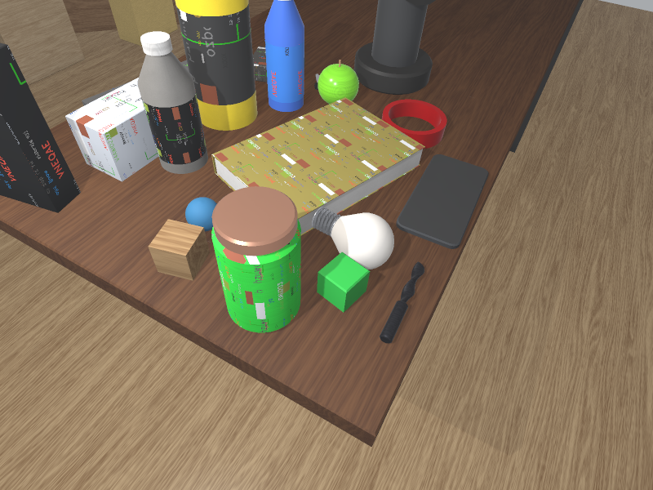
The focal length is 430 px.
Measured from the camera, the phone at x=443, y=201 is 533 millimeters away.
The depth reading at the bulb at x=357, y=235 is 426 millimeters.
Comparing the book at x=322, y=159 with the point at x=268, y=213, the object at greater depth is the book at x=322, y=159.
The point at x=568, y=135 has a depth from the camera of 2372 millimeters.
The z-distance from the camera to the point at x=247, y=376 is 1370 millimeters.
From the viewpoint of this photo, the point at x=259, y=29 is 855 millimeters away.
